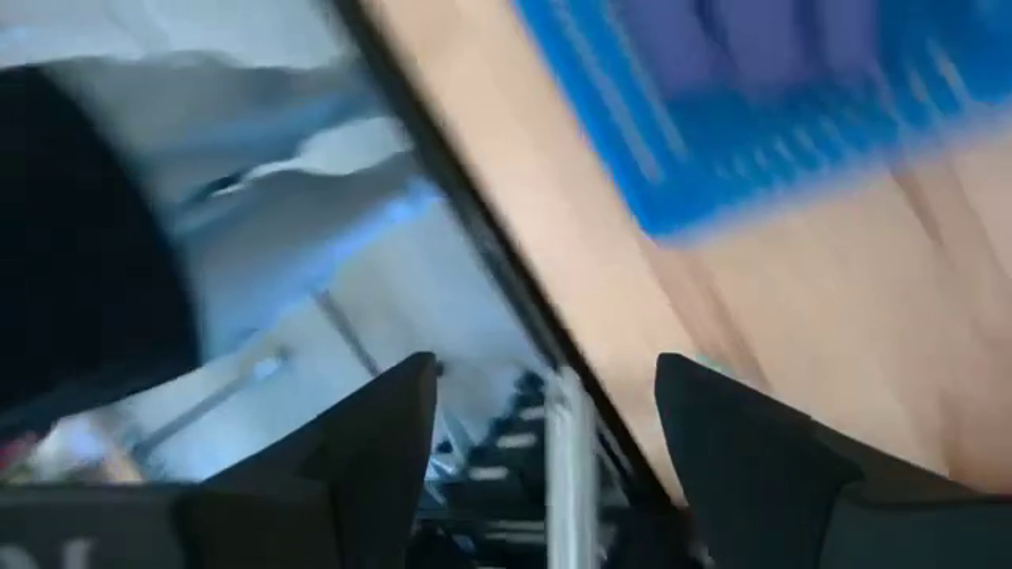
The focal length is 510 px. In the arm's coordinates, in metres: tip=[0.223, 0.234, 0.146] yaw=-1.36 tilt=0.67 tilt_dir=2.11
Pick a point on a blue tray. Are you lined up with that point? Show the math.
Blue tray: at (707, 152)
Spot straight below the gripper: (709, 211)
Gap right in the picture ≈ -0.011 m
Gap up in the picture ≈ 0.012 m
Picture right, in the arm's axes = (cos(yaw), sin(yaw)) = (cos(-1.36), sin(-1.36)) = (0.209, -0.978)
Picture up, in the arm's axes = (-sin(yaw), cos(yaw)) = (0.978, 0.209)
Move = gap right * picture right + gap up * picture up = -0.011 * (0.209, -0.978) + 0.012 * (0.978, 0.209) = (0.009, 0.013) m
Goal = tip + move = (0.223, 0.234) + (0.009, 0.013) = (0.232, 0.247) m
Length of the move = sqrt(0.009^2 + 0.013^2) = 0.016 m
Lined up (within 0.02 m)? 0.016 < 0.02, so yes
